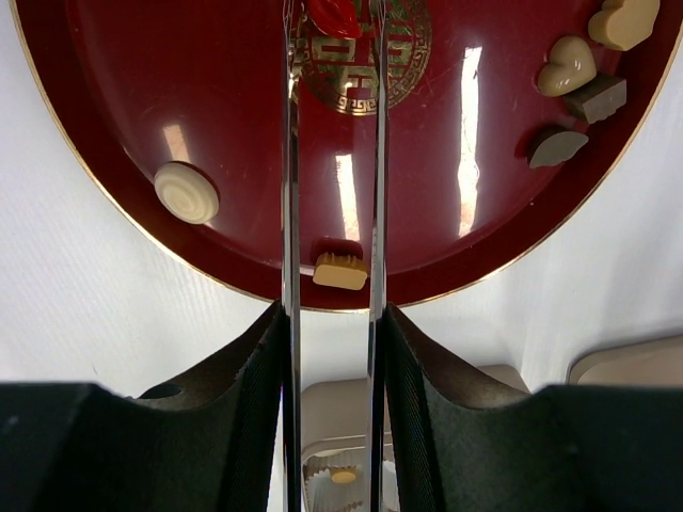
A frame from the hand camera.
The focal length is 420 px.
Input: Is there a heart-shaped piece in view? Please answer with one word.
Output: Yes
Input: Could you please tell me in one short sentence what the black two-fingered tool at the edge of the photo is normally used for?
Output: It is normally used for grasping and moving objects.
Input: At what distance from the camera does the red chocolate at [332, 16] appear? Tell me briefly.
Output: It's about 0.199 meters away.
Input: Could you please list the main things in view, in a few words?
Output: Red plate, chocolate-like pieces, beige containers, gripper fingers
